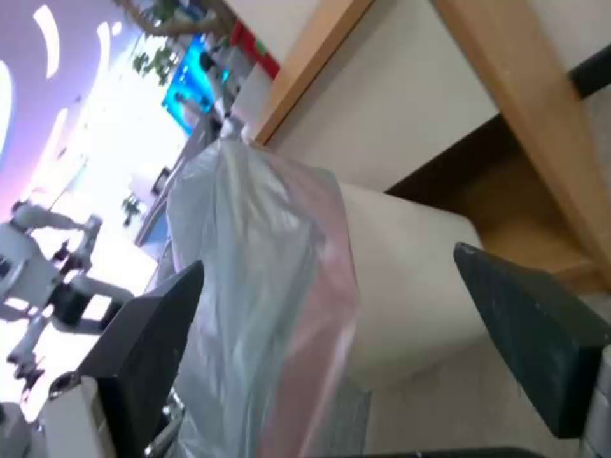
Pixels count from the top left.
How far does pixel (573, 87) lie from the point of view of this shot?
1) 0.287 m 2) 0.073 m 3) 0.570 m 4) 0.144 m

3)

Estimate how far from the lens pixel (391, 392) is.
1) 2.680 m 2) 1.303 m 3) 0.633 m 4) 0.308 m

3)

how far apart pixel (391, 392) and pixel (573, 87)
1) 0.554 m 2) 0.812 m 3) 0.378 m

1)

